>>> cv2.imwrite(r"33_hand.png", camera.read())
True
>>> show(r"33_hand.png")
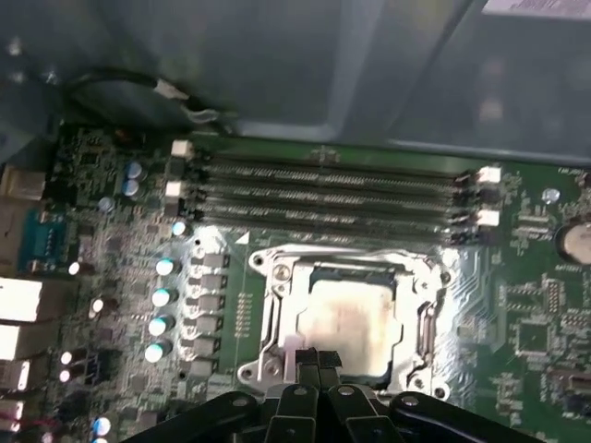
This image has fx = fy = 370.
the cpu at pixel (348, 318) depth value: 18 cm
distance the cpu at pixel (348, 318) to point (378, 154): 9 cm
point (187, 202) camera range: 18 cm
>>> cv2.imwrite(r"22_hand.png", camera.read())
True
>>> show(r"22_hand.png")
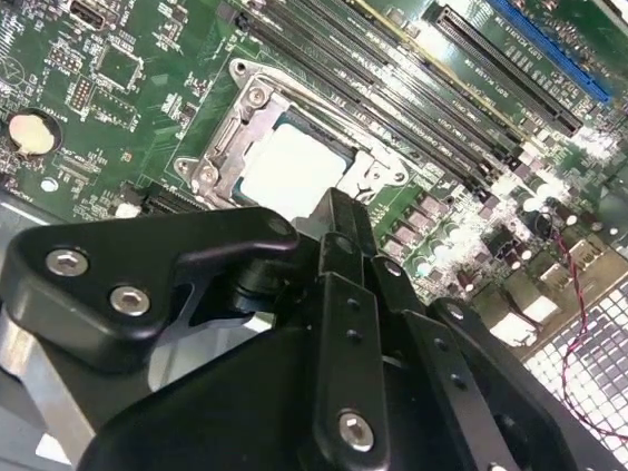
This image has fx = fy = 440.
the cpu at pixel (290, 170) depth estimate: 22 cm
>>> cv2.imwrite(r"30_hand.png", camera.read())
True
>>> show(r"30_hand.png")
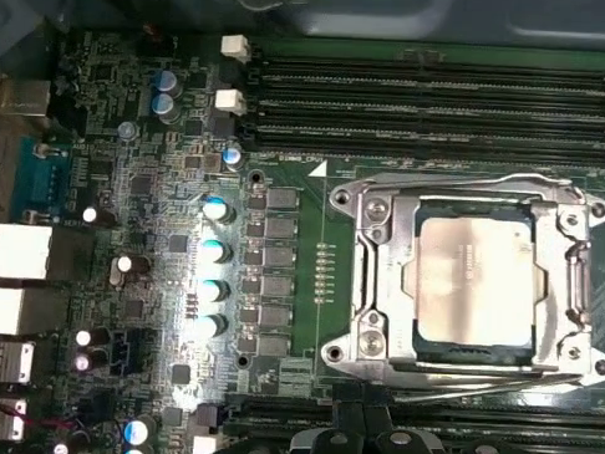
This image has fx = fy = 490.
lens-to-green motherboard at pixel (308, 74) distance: 19 cm
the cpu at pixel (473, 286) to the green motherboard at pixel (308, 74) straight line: 10 cm
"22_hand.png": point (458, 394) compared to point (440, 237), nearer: Point (458, 394)
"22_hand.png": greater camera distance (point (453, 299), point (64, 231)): Point (453, 299)
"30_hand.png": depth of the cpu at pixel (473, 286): 17 cm
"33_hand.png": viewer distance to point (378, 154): 19 cm
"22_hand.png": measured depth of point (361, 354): 8 cm
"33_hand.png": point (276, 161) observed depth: 19 cm
